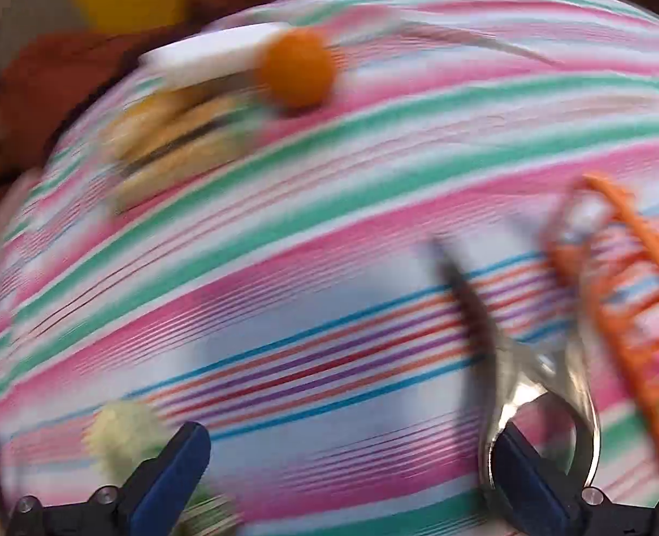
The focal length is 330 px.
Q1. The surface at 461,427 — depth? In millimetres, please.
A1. 108mm

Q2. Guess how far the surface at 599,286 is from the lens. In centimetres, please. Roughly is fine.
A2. 11cm

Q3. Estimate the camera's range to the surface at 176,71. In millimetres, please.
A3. 159mm

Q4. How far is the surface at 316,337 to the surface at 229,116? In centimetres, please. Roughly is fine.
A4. 14cm

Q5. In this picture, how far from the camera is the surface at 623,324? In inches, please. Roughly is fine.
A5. 4in

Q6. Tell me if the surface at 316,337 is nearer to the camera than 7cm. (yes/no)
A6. no

